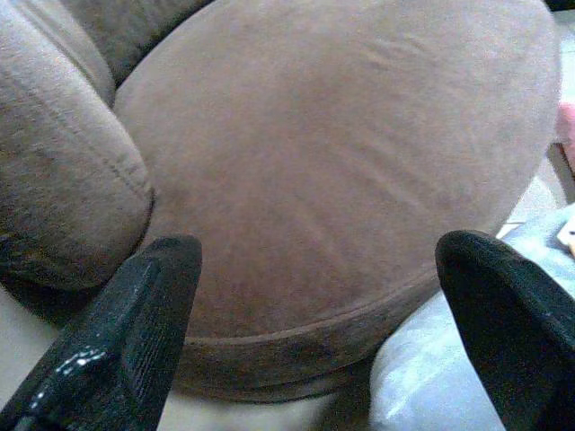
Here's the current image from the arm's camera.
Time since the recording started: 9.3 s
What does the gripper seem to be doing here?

It seems to be moving around near a sofa with its jaws open and empty, though the exact task isn't clear.

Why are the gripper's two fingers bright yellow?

They aren't yellow; the two gripper fingers are black.

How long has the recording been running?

9.3 seconds

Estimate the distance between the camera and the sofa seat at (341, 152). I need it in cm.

30.0

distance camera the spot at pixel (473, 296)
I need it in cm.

8.4

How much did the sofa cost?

The photo can't show what the sofa cost, so I can't tell.

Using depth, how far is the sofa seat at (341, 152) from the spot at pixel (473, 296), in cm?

22.8

